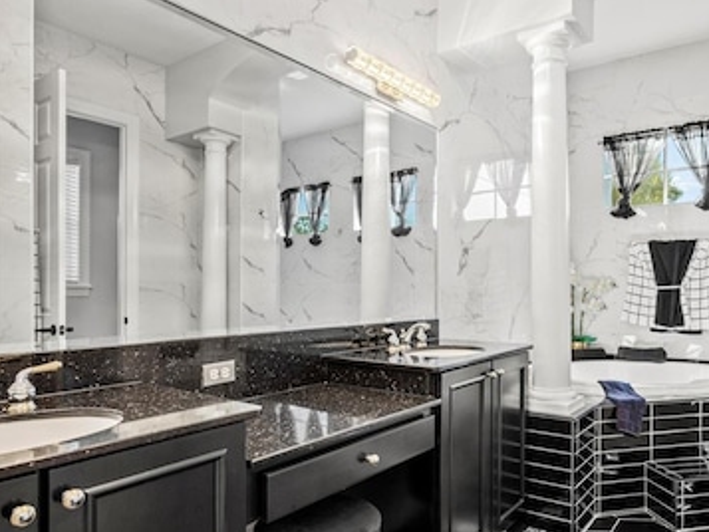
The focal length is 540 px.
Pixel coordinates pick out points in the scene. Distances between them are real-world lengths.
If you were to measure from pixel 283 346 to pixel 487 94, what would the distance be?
2.14 m

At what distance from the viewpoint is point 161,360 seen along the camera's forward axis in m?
1.78

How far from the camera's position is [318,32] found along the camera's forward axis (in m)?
2.36

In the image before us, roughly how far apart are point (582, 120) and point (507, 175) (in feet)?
6.13

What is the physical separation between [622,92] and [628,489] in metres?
3.30

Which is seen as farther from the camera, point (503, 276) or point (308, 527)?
point (503, 276)

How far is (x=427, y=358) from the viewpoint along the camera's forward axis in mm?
2299

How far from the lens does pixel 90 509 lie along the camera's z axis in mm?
1073

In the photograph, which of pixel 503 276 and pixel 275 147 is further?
pixel 503 276

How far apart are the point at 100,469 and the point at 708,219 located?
433 cm

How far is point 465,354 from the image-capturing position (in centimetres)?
240

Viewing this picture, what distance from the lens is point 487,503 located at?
7.22 feet

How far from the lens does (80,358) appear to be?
1.60m

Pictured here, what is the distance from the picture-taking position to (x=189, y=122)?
1.90 meters

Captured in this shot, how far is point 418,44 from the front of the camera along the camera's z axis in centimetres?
291

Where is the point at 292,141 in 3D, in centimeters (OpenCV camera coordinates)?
(-23, -51, 231)

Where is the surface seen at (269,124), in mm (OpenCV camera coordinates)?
(-311, -552, 2196)

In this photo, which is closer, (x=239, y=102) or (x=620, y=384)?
(x=239, y=102)

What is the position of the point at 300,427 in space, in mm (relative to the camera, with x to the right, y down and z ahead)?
(-142, 472, 1589)

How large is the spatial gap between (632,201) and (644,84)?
0.98m

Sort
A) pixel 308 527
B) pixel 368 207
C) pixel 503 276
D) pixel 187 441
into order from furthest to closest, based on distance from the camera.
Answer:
pixel 503 276
pixel 368 207
pixel 308 527
pixel 187 441

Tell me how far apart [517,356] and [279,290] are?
1.13m

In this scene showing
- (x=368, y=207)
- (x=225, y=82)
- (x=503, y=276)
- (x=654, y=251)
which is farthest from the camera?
(x=654, y=251)
